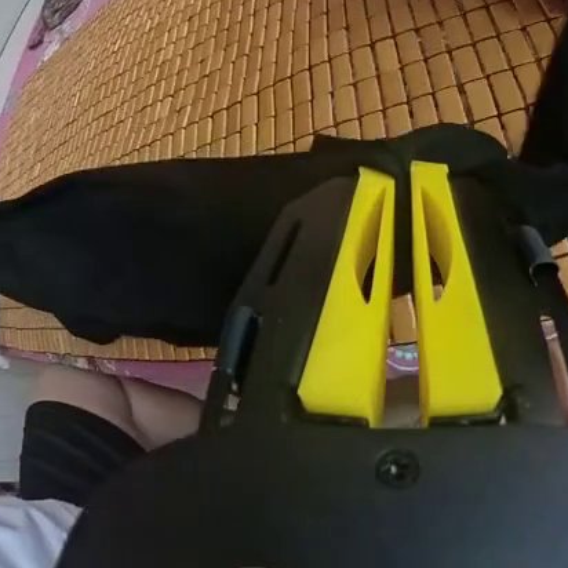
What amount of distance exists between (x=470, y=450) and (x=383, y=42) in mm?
349

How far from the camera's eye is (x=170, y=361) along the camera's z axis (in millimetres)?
409

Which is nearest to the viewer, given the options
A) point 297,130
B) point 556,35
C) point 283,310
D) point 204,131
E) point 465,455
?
point 465,455

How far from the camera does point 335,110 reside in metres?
0.319

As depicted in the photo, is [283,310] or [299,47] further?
[299,47]

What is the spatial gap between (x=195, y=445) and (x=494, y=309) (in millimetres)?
58

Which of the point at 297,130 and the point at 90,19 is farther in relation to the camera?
the point at 90,19

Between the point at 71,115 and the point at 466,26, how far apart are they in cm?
74.4

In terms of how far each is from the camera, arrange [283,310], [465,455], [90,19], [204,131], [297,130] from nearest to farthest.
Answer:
1. [465,455]
2. [283,310]
3. [297,130]
4. [204,131]
5. [90,19]

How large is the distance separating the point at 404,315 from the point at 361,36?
0.851 ft

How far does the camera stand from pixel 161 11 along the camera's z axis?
0.573 meters

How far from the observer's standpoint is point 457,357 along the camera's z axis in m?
0.065

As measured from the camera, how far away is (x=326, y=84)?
1.066 ft

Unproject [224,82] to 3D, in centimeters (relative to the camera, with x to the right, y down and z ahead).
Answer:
(-8.2, -23.1, 42.2)

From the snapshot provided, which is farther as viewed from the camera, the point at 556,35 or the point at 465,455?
the point at 556,35

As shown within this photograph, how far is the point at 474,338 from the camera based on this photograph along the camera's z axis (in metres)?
0.066

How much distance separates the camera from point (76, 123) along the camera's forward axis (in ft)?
2.166

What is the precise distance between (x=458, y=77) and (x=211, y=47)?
14.07 inches

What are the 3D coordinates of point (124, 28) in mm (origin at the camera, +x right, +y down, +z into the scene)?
(-355, -469, 648)

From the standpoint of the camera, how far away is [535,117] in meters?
0.212

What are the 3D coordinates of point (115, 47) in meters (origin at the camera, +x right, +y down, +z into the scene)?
(-0.362, -0.422, 0.647)

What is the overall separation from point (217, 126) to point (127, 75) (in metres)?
0.310

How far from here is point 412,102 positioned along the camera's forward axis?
0.274 m
